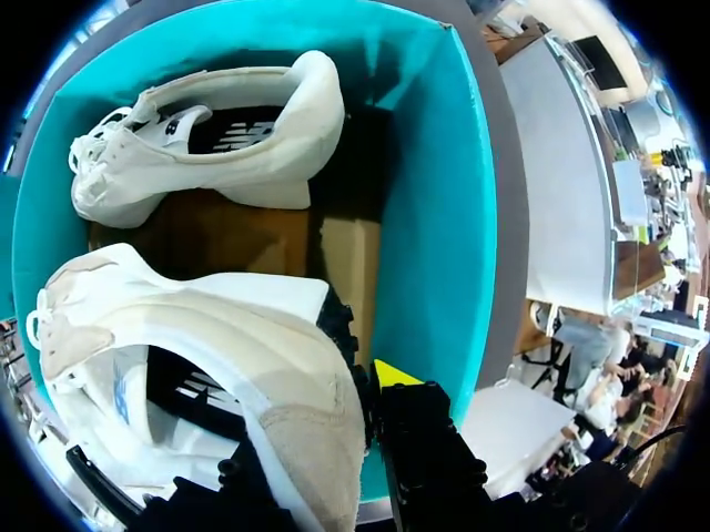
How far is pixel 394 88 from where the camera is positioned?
0.504ft

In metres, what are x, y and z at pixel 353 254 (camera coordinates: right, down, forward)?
(0.000, -0.015, 0.212)

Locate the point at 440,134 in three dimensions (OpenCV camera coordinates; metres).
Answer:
(0.052, -0.081, 0.115)

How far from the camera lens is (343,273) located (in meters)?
0.212

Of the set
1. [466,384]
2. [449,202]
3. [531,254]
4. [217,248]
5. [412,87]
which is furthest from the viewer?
[531,254]

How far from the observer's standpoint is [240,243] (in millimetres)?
189

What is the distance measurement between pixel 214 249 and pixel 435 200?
18.2cm

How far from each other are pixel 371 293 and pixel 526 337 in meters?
1.703

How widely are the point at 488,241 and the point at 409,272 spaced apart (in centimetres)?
7.4

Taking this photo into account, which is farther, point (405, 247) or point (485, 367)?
point (485, 367)

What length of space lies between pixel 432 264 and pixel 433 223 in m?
0.024

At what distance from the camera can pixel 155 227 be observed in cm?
16.7

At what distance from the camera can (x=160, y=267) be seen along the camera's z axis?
17.1cm

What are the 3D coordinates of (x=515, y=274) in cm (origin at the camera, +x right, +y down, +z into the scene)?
(22.6, 0.4, 27.2)

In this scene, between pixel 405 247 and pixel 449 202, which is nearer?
pixel 449 202

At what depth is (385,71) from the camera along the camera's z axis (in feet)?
0.440

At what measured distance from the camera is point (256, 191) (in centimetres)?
16.0

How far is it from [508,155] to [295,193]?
1.007 ft

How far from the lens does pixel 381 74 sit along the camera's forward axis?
0.455 feet

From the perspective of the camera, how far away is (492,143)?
0.249m

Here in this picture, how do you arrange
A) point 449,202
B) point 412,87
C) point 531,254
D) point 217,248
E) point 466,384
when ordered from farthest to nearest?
point 531,254, point 217,248, point 412,87, point 449,202, point 466,384

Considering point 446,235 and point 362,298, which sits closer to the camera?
point 446,235

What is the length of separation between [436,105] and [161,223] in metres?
0.251
